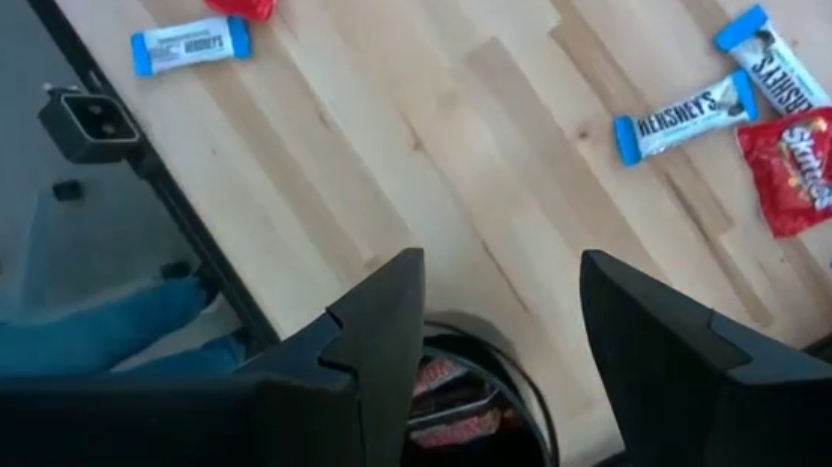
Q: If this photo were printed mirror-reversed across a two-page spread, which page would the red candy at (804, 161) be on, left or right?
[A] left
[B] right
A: A
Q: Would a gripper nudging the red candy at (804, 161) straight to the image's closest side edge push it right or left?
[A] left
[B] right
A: B
